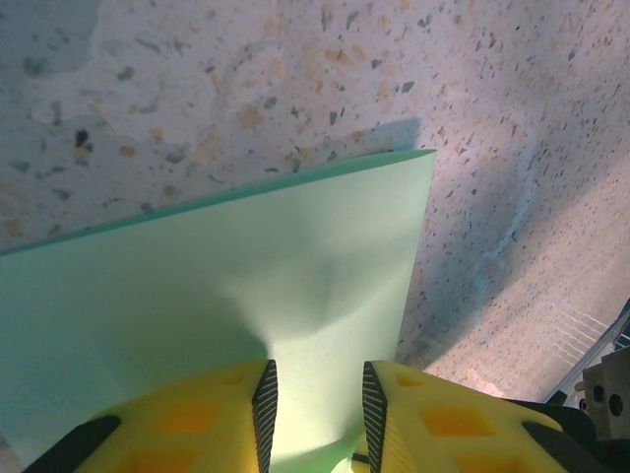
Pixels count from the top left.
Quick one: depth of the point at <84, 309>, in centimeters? 6.1
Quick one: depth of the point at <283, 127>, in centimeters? 7.0
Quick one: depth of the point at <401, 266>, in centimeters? 11.1
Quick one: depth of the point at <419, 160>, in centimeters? 9.4
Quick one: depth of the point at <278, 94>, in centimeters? 6.7
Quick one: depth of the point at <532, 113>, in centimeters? 12.4
